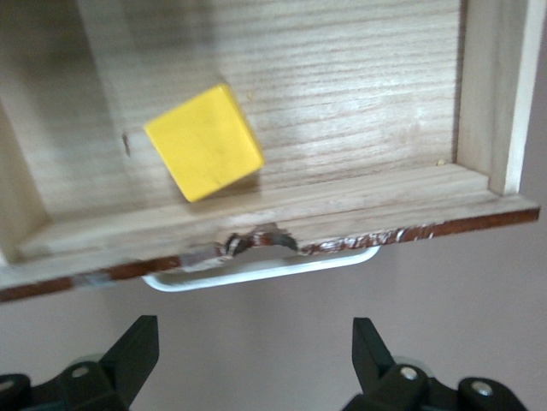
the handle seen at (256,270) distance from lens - 231 mm.
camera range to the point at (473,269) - 405 mm.
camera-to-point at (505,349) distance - 445 mm.
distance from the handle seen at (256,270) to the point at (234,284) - 169 mm.
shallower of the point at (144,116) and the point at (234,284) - The point at (144,116).
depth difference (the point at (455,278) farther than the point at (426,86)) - 186 mm.
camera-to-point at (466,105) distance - 222 mm.
